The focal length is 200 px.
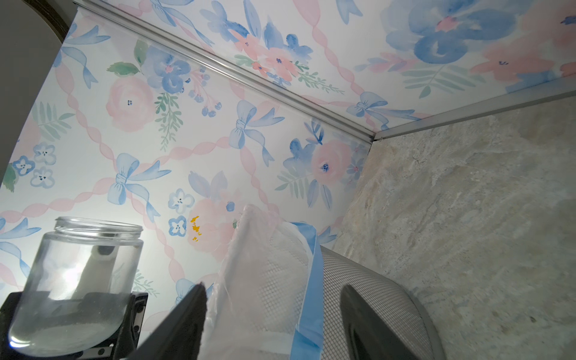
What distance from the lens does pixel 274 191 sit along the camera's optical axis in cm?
65.2

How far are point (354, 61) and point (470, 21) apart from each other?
0.560ft

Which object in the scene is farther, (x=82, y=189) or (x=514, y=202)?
(x=82, y=189)

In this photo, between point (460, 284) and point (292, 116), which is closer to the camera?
point (460, 284)

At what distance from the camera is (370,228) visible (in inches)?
18.33

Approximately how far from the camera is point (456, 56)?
0.937 ft

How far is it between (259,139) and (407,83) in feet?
1.329

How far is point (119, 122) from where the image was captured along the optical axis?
0.588 meters

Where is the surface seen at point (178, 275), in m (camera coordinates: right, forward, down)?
(-0.299, 0.624, 0.276)

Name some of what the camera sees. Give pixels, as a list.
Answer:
- grey mesh bin (373, 295)
- wide clear jar (78, 280)

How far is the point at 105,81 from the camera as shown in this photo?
58.5 cm

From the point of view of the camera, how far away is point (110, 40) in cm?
58.9

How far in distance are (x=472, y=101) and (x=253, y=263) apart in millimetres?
431

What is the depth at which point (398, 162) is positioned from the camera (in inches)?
18.08

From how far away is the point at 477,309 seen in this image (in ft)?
0.757

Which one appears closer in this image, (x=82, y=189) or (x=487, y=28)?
(x=487, y=28)

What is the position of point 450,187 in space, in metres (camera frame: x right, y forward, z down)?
(0.276, 0.317, 0.011)

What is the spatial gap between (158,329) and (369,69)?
1.504 feet
